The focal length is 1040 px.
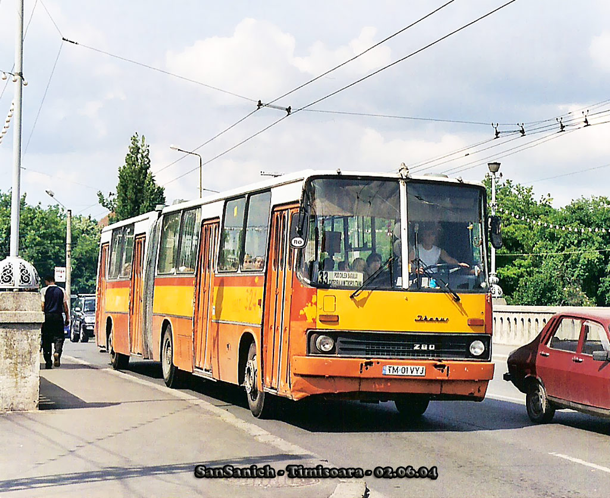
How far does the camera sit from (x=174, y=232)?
19.2m

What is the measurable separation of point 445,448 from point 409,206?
306 centimetres

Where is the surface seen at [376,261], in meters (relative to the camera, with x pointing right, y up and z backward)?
(0.86, -0.15, -12.48)

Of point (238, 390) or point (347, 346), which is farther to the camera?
point (238, 390)

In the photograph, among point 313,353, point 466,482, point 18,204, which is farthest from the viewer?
point 18,204

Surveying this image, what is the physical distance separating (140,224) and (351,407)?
26.4ft

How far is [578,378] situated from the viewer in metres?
12.8

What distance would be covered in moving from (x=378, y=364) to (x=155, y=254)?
29.7 feet

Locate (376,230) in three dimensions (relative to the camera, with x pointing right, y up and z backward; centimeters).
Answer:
(87, 22, -1257)

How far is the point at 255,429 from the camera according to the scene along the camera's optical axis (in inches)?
491

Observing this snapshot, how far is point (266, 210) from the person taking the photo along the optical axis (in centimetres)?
1409

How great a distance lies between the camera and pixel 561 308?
31.8 metres

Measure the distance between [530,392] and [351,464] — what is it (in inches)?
189

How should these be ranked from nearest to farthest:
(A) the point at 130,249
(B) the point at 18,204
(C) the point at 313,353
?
(C) the point at 313,353 → (B) the point at 18,204 → (A) the point at 130,249

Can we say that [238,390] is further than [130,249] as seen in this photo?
No

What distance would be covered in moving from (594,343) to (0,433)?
7.12m

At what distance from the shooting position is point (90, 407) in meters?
14.3

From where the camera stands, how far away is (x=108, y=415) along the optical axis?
13.5 meters

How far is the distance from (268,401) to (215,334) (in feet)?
7.97

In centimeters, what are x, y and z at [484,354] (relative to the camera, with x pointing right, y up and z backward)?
(218, -128, -1266)

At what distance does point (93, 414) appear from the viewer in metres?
13.6

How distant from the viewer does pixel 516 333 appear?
34281 millimetres
